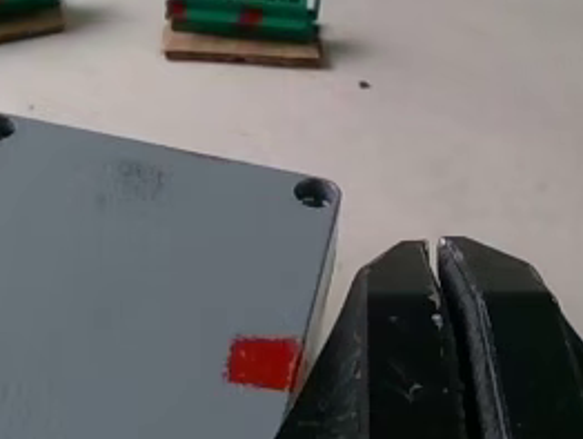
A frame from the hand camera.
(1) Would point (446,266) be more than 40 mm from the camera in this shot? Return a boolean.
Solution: True
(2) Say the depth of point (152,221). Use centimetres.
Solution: 15.5 cm.
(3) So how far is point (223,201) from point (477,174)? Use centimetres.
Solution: 11.0 cm.
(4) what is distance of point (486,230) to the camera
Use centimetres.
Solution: 23.4 cm.
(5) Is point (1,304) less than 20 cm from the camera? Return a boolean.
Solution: True
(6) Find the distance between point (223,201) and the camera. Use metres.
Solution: 0.160 m.
